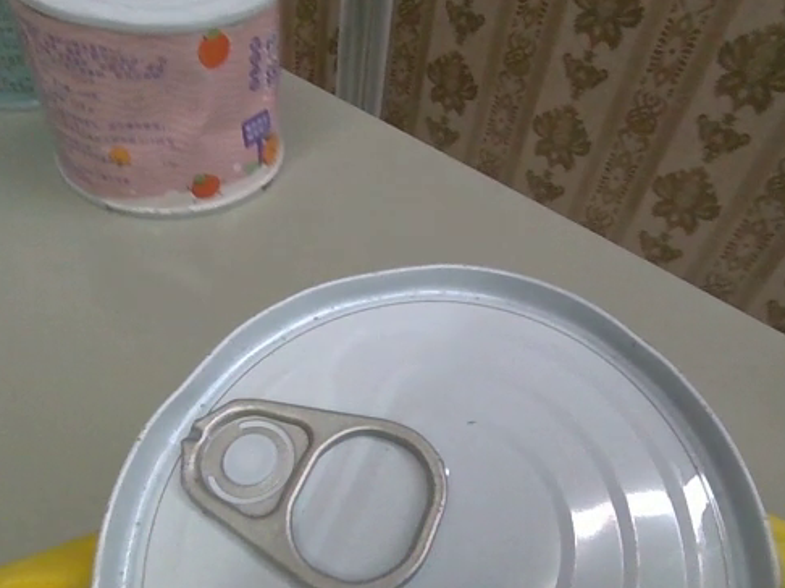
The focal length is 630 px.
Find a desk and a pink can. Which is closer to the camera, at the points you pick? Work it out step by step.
Desk: at (438, 201), depth ≈ 22.5 cm
Pink can: at (149, 78), depth ≈ 16.5 cm
Compare the depths: 16.5 < 22.5
Answer: pink can
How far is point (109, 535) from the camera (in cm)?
6.8
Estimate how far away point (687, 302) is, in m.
0.21
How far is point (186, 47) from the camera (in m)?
0.16
